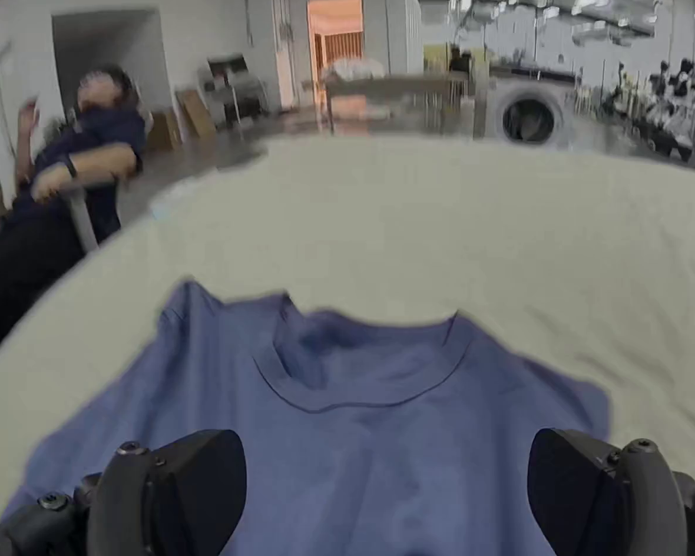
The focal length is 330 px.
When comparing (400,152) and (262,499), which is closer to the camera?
(262,499)

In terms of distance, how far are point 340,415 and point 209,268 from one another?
26.6cm

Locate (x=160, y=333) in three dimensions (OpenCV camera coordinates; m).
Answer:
(-0.180, 0.052, 0.287)

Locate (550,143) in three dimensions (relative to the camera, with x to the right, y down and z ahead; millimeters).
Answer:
(1323, -904, 1812)

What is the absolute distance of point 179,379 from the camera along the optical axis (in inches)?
10.11

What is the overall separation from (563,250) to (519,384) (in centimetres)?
24.6

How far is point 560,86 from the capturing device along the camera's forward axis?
1.561 metres

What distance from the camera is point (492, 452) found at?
7.56 inches

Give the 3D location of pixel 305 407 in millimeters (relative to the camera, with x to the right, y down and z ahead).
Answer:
(-33, 96, 237)

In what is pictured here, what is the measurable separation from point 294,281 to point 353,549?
10.60 inches

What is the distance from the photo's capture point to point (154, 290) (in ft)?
1.218

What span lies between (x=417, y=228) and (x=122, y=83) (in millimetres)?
1392

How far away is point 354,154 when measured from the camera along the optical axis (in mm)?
786

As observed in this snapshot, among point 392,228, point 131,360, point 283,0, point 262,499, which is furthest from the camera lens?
point 283,0

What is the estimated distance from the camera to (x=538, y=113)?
175.1 centimetres

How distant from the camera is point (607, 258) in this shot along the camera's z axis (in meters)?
0.357

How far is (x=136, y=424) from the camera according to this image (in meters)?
0.220

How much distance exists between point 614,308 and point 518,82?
6.456 ft

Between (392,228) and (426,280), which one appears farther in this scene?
(392,228)

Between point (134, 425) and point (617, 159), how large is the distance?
1238 mm

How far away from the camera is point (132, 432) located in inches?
8.44

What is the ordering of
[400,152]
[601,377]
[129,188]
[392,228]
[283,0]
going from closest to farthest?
[601,377] → [392,228] → [400,152] → [129,188] → [283,0]

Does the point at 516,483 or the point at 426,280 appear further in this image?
the point at 426,280
